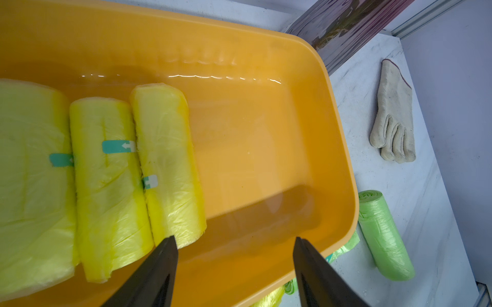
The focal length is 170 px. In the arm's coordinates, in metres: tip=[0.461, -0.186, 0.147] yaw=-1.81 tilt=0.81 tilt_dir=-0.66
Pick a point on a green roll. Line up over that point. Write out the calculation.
Green roll: pixel (387, 246)
Going straight down, the gripper lands at: (208, 226)
Gap right in the picture ≈ 0.296 m
Gap up in the picture ≈ -0.046 m
Picture right, in the arm's axes = (cos(yaw), sin(yaw)) = (cos(-1.81), sin(-1.81)) = (-0.237, -0.972)
Picture up, in the arm's axes = (-sin(yaw), cos(yaw)) = (0.972, -0.237)
Move = gap right × picture right + gap up × picture up = 0.296 × (-0.237, -0.972) + (-0.046) × (0.972, -0.237) = (-0.115, -0.277) m
Target = tip + move = (0.461, -0.186) + (-0.115, -0.277) = (0.346, -0.463) m
Length of the move = √((-0.115)² + (-0.277)²) = 0.300 m
Already lined up (within 0.02 m)? 0.300 ≥ 0.02, so no
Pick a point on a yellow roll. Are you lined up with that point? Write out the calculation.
Yellow roll: pixel (171, 181)
Going straight down, the gripper lands at: (208, 226)
Gap right in the picture ≈ -0.038 m
Gap up in the picture ≈ 0.039 m
Picture right, in the arm's axes = (cos(yaw), sin(yaw)) = (cos(-1.81), sin(-1.81)) = (-0.237, -0.972)
Picture up, in the arm's axes = (-sin(yaw), cos(yaw)) = (0.972, -0.237)
Move = gap right × picture right + gap up × picture up = -0.038 × (-0.237, -0.972) + 0.039 × (0.972, -0.237) = (0.047, 0.028) m
Target = tip + move = (0.461, -0.186) + (0.047, 0.028) = (0.508, -0.158) m
Length of the move = √(0.047² + 0.028²) = 0.055 m
Lined up (within 0.02 m)? 0.055 ≥ 0.02, so no
